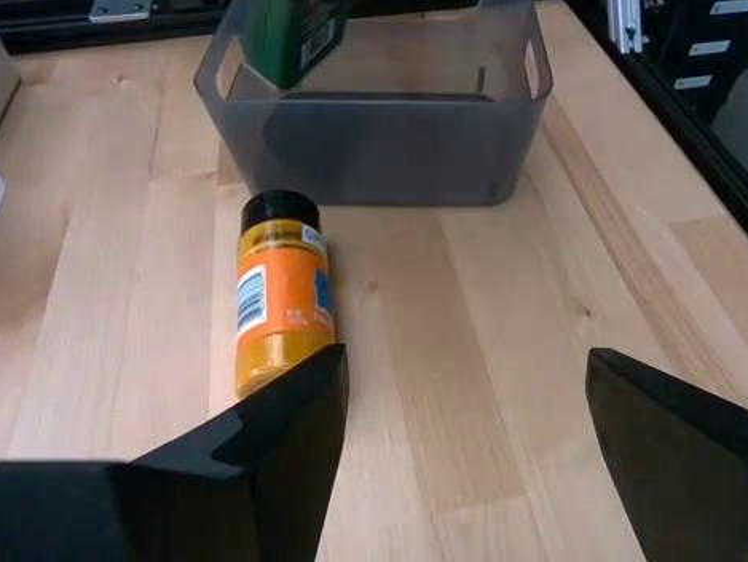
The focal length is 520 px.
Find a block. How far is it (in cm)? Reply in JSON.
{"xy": [292, 26], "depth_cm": 25.3}
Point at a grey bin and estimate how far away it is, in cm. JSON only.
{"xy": [370, 131], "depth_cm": 28.9}
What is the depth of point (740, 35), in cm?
57.1
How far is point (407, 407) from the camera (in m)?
0.26
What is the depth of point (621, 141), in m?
0.39
